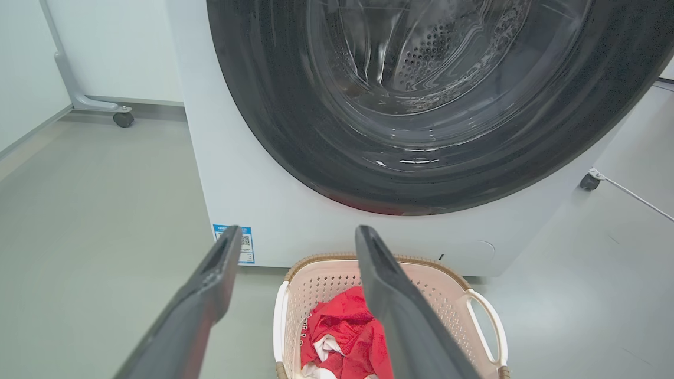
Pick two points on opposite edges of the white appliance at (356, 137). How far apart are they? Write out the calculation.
Physical size ≈ 58.1 cm
Opposite edges: (192, 137), (611, 137)
Apparent size = 611 − 192 = 419 px
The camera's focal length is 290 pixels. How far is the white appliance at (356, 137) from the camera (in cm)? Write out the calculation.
Depth = focal length × physical size ÷ apparent size = 290 × 58.1 ÷ 419 = 40.2 cm
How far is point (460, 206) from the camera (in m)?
0.434
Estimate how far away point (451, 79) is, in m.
0.374
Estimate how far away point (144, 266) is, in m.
0.617
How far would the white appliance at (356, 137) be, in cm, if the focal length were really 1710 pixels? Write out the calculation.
Depth = focal length × physical size ÷ apparent size = 1710 × 58.1 ÷ 419 = 237.1 cm
